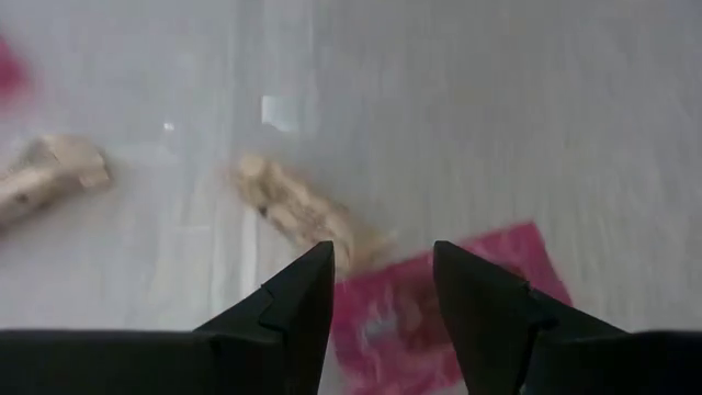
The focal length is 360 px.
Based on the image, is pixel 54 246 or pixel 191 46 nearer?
pixel 54 246

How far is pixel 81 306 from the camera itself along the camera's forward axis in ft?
0.464

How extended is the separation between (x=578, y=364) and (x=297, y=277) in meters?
0.054

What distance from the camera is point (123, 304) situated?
0.471 ft

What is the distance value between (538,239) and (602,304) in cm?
4.2

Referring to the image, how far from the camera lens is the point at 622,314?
16.8 cm

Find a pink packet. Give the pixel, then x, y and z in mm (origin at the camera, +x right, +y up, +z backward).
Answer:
(411, 313), at (25, -48, -153)

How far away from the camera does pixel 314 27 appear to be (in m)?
0.194

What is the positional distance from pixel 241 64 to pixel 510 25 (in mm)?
158

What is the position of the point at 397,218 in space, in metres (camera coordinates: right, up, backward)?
(0.021, -0.008, -0.168)

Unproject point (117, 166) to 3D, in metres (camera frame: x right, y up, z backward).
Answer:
(-0.107, 0.016, -0.160)

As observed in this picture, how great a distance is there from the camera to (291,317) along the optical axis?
0.063m

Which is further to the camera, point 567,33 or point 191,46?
point 567,33

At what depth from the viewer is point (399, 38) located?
7.84 inches

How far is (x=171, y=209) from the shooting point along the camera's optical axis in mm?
157

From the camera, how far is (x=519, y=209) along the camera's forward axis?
0.581 feet

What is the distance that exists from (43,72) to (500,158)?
0.750 feet

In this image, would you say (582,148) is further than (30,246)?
Yes
